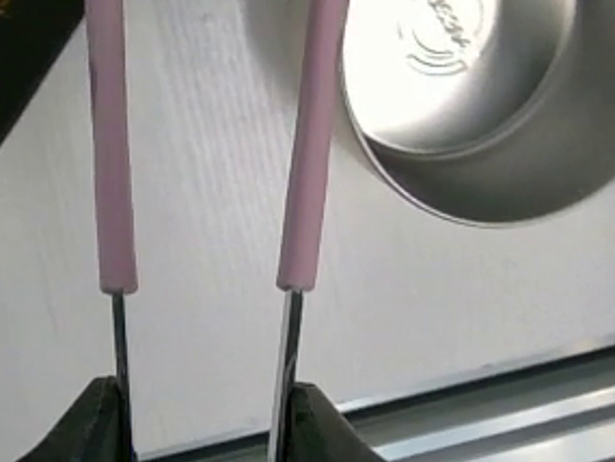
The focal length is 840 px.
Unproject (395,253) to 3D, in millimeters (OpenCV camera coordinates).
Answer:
(34, 9, 336)

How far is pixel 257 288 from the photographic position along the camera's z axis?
12.78 inches

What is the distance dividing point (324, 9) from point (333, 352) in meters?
0.223

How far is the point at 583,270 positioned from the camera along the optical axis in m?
0.363

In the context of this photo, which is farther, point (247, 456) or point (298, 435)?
point (247, 456)

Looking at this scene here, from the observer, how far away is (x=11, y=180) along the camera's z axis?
0.286 meters

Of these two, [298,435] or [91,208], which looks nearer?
[298,435]

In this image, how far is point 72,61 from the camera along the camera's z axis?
0.280 metres

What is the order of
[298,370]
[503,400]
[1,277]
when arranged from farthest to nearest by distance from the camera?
[503,400]
[298,370]
[1,277]

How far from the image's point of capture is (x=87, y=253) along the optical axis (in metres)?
0.301

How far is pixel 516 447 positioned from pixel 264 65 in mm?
210

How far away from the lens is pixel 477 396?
1.218ft

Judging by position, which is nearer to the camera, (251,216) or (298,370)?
(251,216)

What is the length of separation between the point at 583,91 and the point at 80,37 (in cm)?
17.4

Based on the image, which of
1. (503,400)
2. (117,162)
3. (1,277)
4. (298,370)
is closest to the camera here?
(117,162)

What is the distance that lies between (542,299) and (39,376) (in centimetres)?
20.8

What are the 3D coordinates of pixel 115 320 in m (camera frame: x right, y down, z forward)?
(-0.070, 0.033, 0.301)

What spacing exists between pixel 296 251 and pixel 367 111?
0.585 ft

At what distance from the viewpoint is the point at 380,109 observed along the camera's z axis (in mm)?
309

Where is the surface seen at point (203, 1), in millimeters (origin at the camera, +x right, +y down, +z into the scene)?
(-35, -77, 285)

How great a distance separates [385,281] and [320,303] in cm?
2.7

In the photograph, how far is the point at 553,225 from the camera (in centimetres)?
35.2

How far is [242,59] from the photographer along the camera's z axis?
0.968 feet
